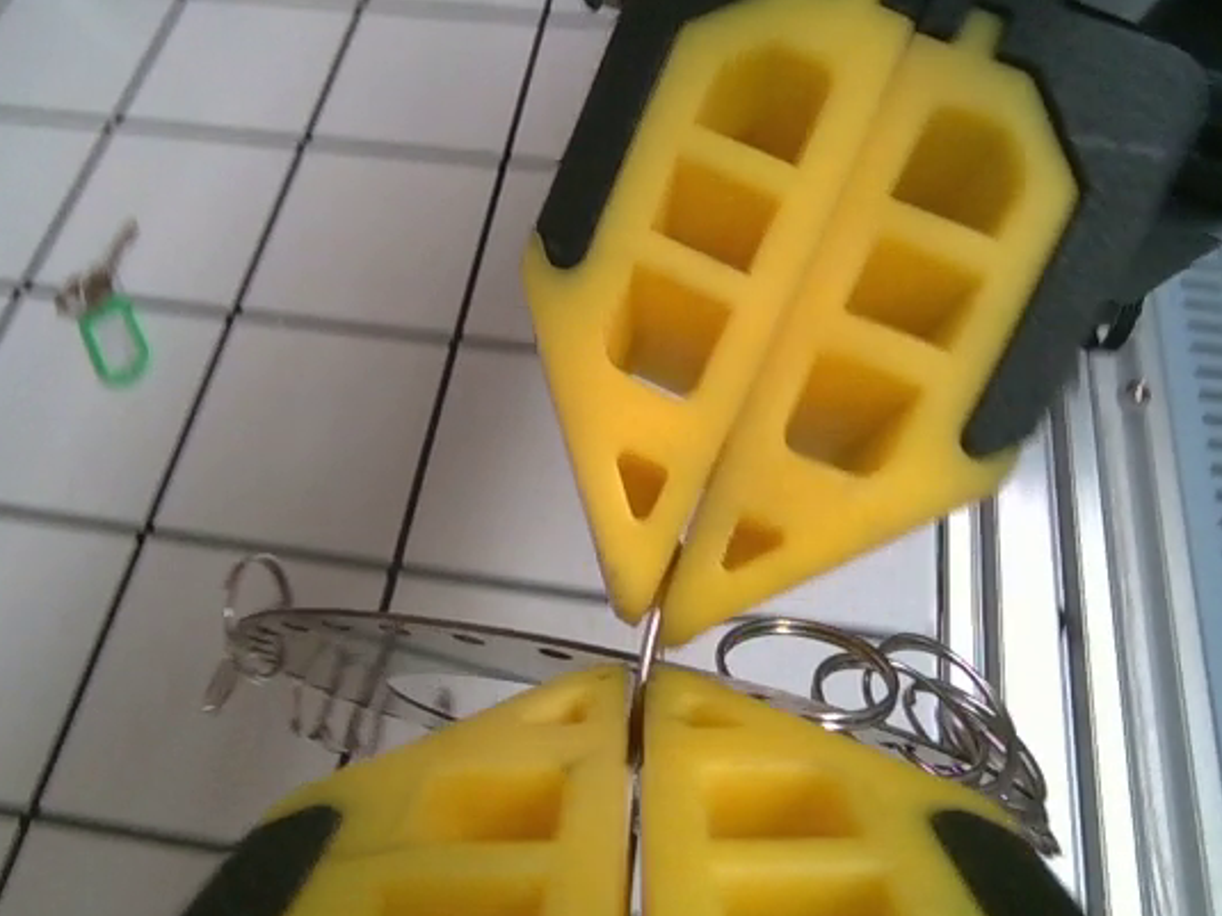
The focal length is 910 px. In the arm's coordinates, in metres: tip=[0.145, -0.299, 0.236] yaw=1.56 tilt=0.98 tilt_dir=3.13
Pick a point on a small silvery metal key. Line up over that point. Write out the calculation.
Small silvery metal key: pixel (103, 311)
Where the gripper would land: (636, 841)
Error right in the image: about -0.230 m
Error up in the image: about 0.207 m
Image right, in the arm's axes = (cos(yaw), sin(yaw)) = (cos(1.56), sin(1.56)) = (0.011, 1.000)
Image up, in the arm's axes = (-sin(yaw), cos(yaw)) = (-1.000, 0.011)
Move = error right * image right + error up * image up = -0.230 * (0.011, 1.000) + 0.207 * (-1.000, 0.011) = (-0.210, -0.228) m
Target = tip + move = (0.145, -0.299) + (-0.210, -0.228) = (-0.065, -0.527) m
Length of the move = sqrt((-0.210)^2 + (-0.228)^2) = 0.310 m
Lined up before the move (within 0.02 m)? 0.310 >= 0.02, so no
